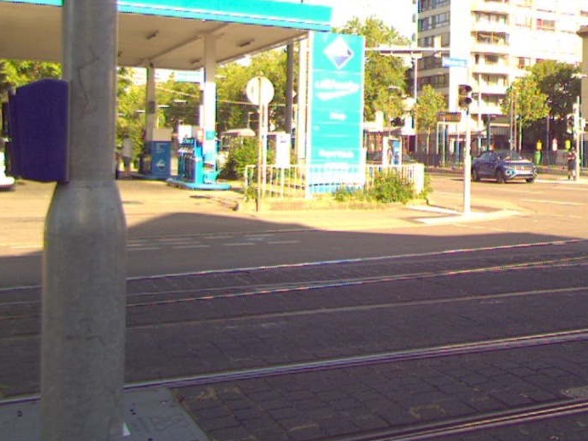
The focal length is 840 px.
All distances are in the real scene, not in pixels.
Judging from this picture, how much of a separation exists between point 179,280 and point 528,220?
29.2ft

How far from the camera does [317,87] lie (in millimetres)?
19737

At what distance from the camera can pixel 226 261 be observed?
9.85 metres

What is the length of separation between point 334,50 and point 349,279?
40.2 ft

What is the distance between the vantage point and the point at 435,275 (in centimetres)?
856

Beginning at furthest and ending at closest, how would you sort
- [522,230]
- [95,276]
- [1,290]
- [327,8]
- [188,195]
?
[327,8] > [188,195] > [522,230] > [95,276] > [1,290]

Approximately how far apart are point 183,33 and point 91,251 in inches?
707

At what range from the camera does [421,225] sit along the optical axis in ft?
48.1

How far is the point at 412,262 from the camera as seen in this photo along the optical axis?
9605mm

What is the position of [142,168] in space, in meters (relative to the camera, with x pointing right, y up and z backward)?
(-5.45, 1.91, -32.61)

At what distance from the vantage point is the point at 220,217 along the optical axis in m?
16.2

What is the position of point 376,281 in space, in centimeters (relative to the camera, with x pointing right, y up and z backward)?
(81, -57, -817)

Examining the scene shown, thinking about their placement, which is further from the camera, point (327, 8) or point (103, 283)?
point (327, 8)

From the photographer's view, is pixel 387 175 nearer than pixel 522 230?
No

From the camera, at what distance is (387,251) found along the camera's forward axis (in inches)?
421

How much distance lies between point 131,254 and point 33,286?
2.60 m

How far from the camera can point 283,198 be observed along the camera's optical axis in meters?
18.6

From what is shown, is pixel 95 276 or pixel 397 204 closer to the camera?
pixel 95 276

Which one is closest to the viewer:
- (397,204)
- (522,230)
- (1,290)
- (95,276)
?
(1,290)

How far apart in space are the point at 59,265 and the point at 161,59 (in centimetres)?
2914

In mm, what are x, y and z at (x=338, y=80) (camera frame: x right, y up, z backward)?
(1067, 3198, -19876)

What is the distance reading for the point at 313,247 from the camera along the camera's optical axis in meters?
11.1

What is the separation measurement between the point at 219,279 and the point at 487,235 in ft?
17.4
